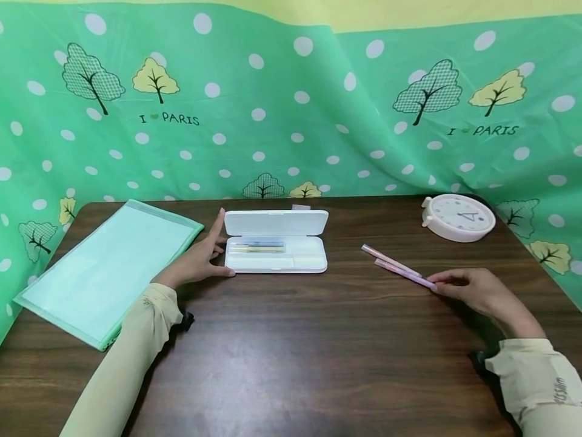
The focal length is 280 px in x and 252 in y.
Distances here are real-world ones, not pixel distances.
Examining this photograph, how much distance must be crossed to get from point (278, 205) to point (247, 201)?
80 mm

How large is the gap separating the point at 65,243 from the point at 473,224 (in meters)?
0.887

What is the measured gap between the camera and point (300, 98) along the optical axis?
1.594 feet

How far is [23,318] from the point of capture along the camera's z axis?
449 mm

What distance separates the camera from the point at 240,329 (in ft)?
1.579

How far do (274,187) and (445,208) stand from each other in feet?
1.237

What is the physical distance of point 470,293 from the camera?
492mm

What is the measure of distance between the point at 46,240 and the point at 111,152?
0.886 ft

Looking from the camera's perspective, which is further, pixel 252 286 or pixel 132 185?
pixel 132 185

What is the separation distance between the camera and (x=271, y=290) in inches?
21.21

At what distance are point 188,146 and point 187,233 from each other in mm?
210

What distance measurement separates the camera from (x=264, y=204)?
0.720 m

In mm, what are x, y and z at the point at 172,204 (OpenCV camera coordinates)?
(-308, -41, 697)

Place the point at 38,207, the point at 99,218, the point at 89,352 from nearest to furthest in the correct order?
1. the point at 89,352
2. the point at 38,207
3. the point at 99,218

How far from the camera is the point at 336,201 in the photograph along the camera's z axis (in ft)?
2.398

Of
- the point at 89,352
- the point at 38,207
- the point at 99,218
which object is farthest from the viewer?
the point at 99,218

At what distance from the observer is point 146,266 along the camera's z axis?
553 millimetres

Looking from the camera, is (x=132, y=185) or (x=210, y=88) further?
(x=132, y=185)

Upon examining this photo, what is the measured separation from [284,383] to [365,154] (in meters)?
0.483

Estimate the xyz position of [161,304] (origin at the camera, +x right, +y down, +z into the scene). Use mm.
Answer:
(-197, 146, 406)

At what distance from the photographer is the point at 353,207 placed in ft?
2.340

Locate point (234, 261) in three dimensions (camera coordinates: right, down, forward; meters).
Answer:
(-0.114, 0.096, 0.558)

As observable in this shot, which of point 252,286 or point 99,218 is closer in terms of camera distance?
point 252,286
